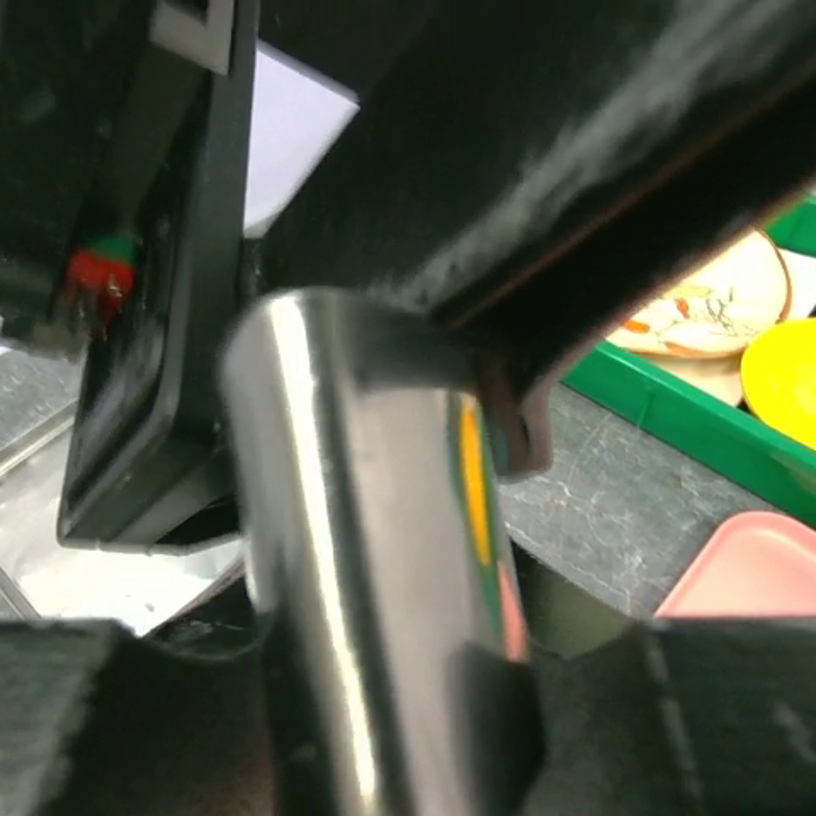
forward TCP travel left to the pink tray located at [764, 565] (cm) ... 9
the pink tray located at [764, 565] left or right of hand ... right
